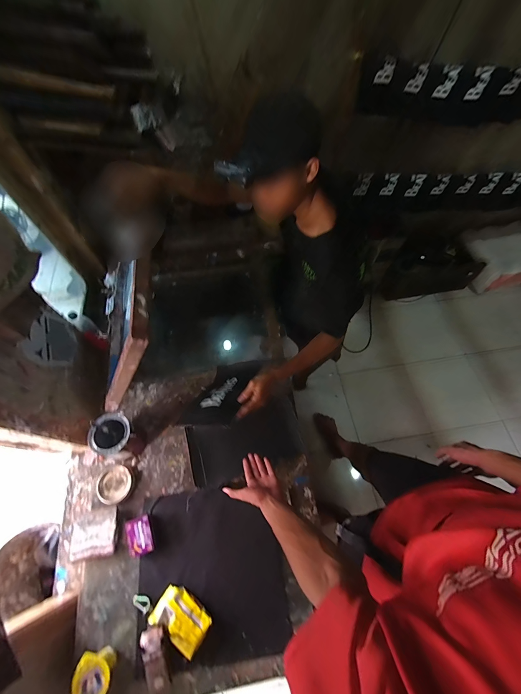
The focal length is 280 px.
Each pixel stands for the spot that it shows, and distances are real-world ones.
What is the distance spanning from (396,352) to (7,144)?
189.6cm

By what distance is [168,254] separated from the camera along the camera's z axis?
118.4 cm

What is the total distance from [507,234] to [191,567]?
233.3 centimetres

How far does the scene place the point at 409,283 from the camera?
71.23 inches

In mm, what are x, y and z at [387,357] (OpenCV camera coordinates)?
(763, 61, 1664)

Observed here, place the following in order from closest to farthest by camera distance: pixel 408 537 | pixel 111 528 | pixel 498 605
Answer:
pixel 498 605 → pixel 408 537 → pixel 111 528

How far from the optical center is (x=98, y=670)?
23.12 inches

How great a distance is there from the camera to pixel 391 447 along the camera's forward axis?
4.765 feet

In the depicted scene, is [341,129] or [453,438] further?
[453,438]

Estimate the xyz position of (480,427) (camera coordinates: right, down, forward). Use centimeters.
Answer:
(121.3, 44.5, 152.9)

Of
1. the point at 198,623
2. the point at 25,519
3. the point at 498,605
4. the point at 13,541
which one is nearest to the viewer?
the point at 498,605

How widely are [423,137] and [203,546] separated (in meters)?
1.642

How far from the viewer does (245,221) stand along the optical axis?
3.946 feet

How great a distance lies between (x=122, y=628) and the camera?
682 millimetres

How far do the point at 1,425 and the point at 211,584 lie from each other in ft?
2.098

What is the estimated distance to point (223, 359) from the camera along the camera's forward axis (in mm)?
1300

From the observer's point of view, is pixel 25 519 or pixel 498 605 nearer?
pixel 498 605

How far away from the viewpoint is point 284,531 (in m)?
0.538

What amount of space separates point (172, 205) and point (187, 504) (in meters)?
1.092

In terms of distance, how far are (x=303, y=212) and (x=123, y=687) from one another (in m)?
1.239

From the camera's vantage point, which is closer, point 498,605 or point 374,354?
point 498,605

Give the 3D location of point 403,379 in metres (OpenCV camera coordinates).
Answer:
(0.841, 0.193, 1.633)

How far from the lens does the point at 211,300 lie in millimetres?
1245
